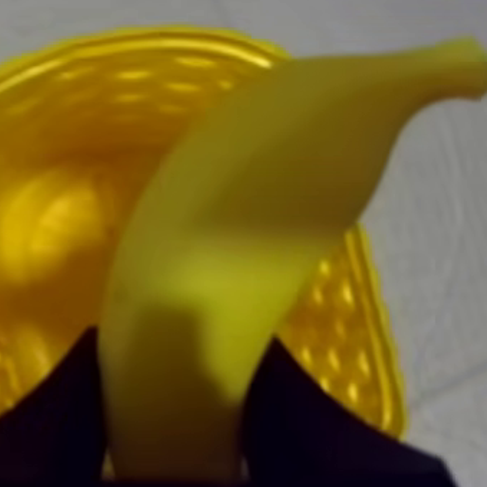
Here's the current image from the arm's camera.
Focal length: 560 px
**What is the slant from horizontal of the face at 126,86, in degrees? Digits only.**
82

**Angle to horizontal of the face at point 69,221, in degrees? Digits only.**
1

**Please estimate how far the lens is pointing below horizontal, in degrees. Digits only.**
78

